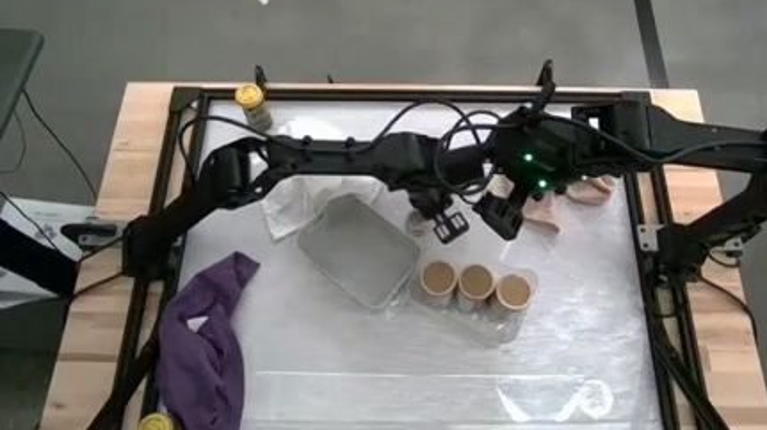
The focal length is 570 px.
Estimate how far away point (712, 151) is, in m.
0.61
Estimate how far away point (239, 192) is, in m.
0.75
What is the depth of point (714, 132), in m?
0.62
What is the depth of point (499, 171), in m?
0.71
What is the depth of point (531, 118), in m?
0.62
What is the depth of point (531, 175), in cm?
71.5
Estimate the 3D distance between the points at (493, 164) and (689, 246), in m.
0.39
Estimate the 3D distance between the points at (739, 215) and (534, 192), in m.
0.29
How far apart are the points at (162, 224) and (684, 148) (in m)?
0.72
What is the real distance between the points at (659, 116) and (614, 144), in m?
0.06
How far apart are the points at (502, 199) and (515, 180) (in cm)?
4.0
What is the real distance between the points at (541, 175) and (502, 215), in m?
0.07
